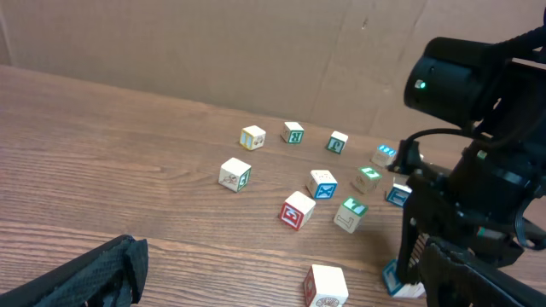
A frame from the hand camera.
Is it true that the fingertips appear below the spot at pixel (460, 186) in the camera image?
yes

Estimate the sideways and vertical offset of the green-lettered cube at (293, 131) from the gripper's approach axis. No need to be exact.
4 centimeters to the right, 12 centimeters down

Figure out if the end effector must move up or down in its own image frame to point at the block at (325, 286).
down

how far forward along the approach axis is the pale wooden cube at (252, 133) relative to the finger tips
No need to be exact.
36 centimeters

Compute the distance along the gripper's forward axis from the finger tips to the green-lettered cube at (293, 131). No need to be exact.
41 centimeters

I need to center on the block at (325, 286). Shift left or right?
right

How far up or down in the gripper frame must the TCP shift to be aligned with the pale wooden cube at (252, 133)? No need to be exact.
10 centimeters down

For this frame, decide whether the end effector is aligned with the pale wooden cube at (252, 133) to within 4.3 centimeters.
no

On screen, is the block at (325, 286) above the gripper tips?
no

